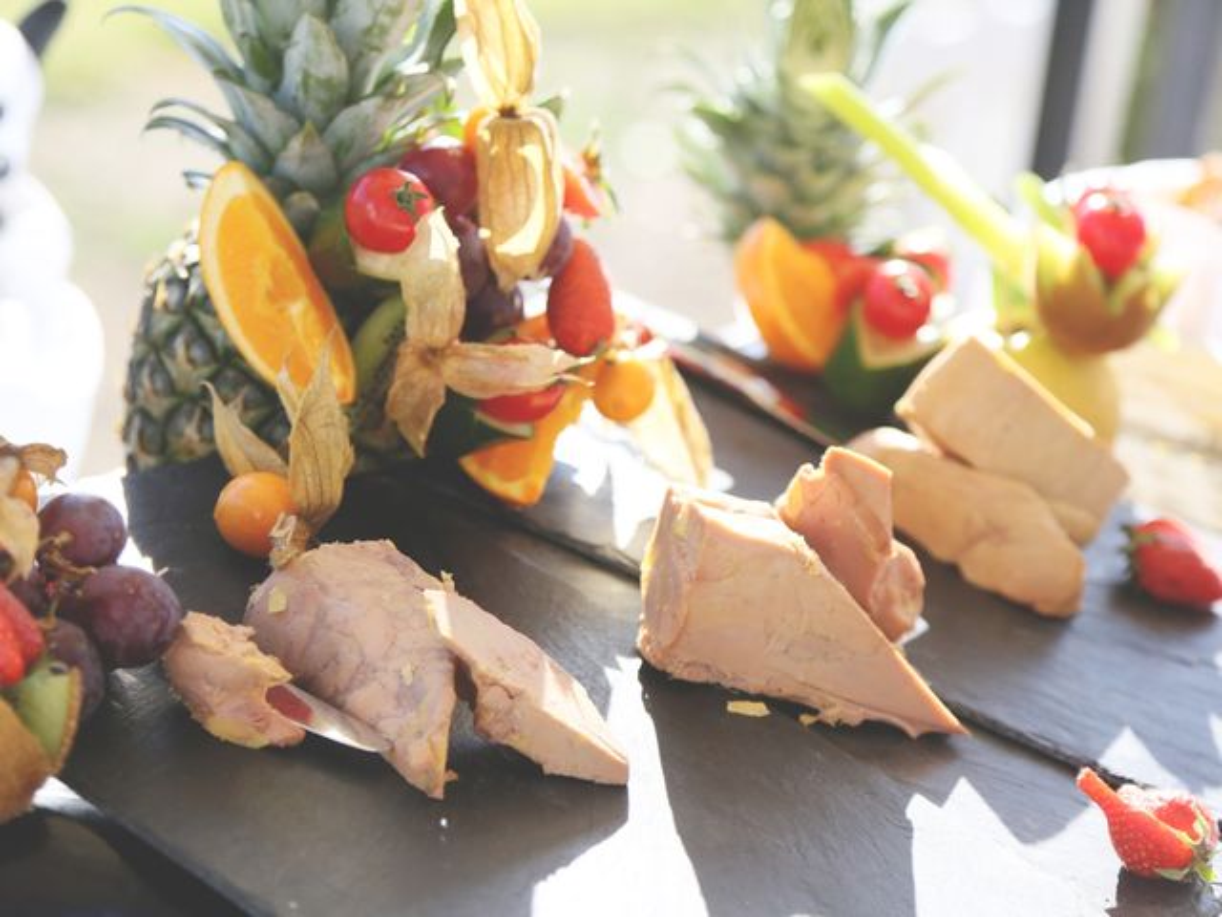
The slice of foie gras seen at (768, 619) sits 643 millimeters from the camera.
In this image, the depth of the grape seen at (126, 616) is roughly 583 millimeters.
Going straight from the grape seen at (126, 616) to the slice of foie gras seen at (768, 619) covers 166 millimeters.
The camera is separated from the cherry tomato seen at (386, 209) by 683 millimeters.
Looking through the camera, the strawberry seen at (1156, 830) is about 611 millimeters away.
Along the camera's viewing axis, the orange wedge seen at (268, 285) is 698 millimeters out.
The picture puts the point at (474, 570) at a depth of 693 millimeters.
